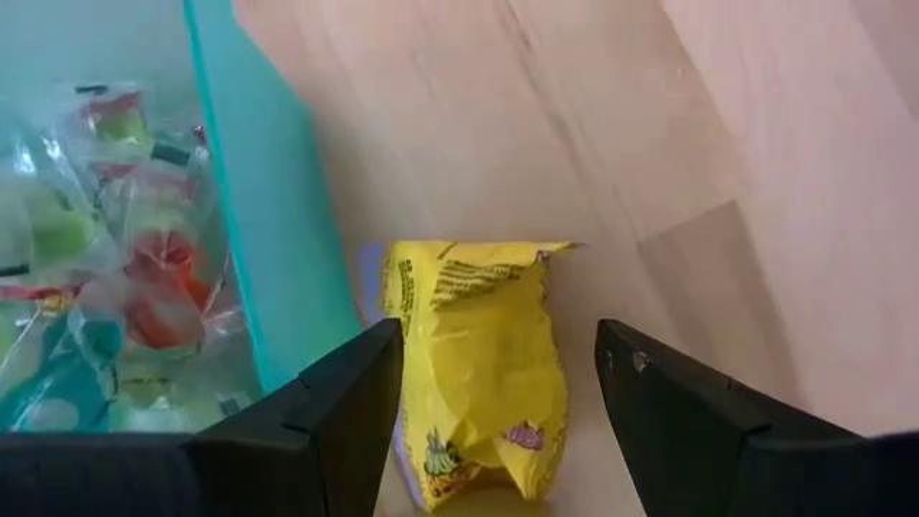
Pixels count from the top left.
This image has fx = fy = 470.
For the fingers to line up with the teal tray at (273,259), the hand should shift 52 mm left.
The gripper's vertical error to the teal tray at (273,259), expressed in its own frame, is 21 mm up.
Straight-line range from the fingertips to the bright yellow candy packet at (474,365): 11 mm.
